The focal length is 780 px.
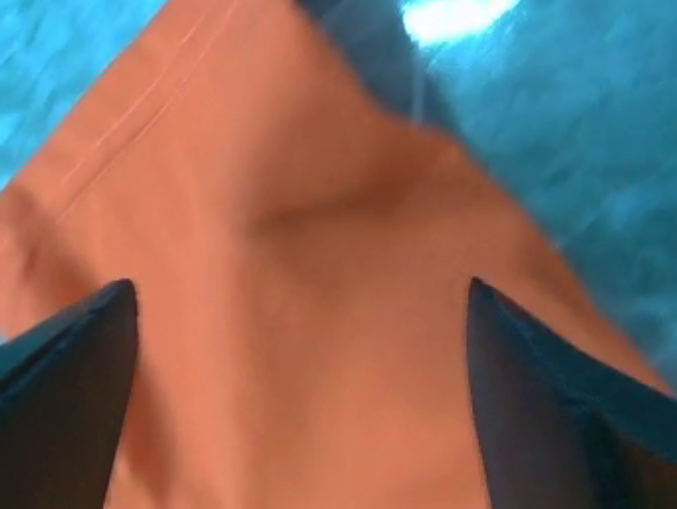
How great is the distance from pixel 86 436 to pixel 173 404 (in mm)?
101

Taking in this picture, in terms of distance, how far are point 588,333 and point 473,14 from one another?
0.07 m

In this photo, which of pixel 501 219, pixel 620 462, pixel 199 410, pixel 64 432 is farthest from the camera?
pixel 199 410

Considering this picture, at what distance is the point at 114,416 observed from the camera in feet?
0.44

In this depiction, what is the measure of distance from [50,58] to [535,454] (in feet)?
0.52

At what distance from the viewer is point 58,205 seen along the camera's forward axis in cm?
20.7

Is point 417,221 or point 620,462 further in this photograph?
point 417,221

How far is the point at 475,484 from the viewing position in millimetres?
184

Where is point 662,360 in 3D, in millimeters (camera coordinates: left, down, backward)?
(-64, 21, -156)

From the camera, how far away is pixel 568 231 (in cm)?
15.5

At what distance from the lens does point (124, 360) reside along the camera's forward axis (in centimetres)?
14.0

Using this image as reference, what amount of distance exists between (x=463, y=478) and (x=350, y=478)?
0.03 metres

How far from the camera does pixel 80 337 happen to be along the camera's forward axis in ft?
0.38

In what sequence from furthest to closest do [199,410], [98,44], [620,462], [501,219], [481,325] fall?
[199,410]
[98,44]
[501,219]
[481,325]
[620,462]

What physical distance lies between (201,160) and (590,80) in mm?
86

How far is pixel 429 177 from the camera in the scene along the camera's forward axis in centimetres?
16.1

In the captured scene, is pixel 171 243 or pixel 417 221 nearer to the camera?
pixel 417 221

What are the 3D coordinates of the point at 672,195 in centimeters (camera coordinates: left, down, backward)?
(-6.1, -1.1, -14.4)

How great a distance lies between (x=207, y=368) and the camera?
0.20 metres

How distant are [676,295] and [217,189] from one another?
9.9cm

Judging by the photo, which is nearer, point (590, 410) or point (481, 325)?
point (590, 410)

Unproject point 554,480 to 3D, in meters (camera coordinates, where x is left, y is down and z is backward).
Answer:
(-0.025, 0.026, -0.091)

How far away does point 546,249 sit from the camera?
157 millimetres
